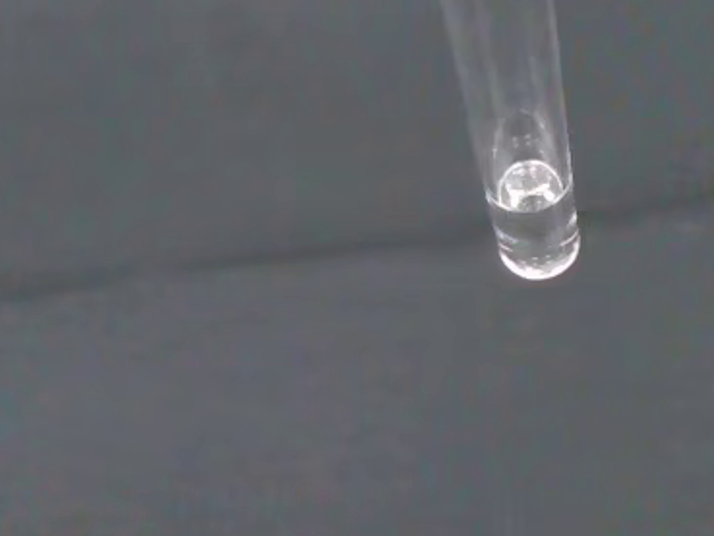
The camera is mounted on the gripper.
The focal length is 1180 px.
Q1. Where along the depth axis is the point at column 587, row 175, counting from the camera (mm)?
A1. Approx. 555 mm.

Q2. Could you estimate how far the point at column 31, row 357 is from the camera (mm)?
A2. Approx. 540 mm.

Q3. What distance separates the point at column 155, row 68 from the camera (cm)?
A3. Approx. 66.8 cm.

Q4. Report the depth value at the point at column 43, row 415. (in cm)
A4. Approx. 51.6 cm.

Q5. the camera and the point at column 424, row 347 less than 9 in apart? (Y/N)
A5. N.

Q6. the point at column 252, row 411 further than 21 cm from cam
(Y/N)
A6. Y.

